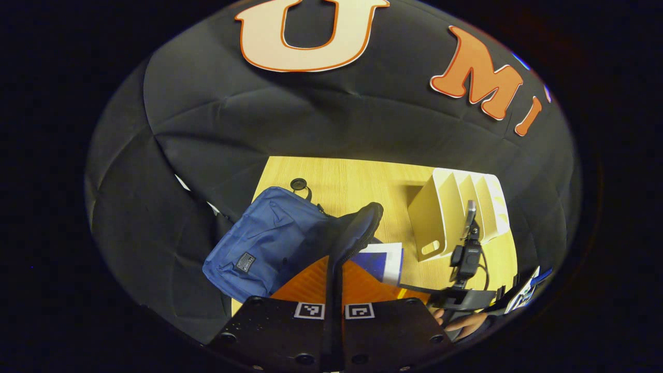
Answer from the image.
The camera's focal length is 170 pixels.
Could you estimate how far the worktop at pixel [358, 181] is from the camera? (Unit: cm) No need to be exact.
~59 centimetres
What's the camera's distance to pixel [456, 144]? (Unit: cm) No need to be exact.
~48 centimetres
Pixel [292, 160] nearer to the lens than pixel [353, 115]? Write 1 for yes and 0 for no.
0
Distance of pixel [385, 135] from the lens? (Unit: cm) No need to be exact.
~49 centimetres
